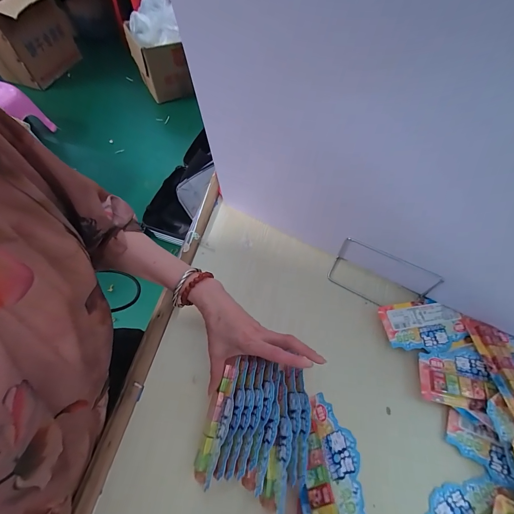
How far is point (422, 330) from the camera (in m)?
0.43
